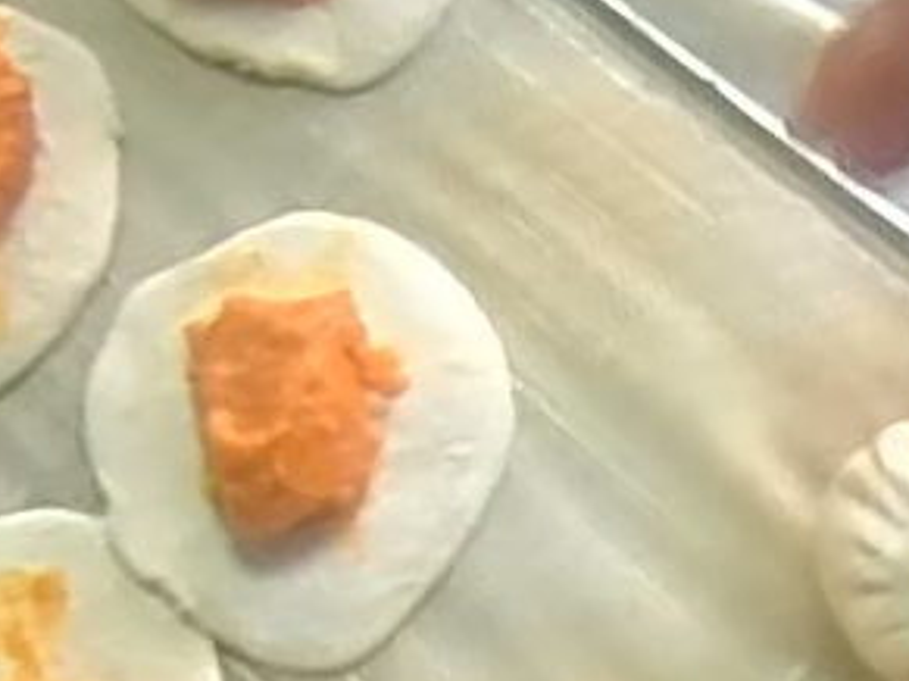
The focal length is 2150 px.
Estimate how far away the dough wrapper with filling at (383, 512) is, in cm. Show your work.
Edges: (299, 211), (299, 673)
True size ≈ 9.6 cm
Size in the image = 673 - 211 = 462 px
Depth = focal length × true size / size in the image = 2150 × 9.6 / 462 = 44.7 cm
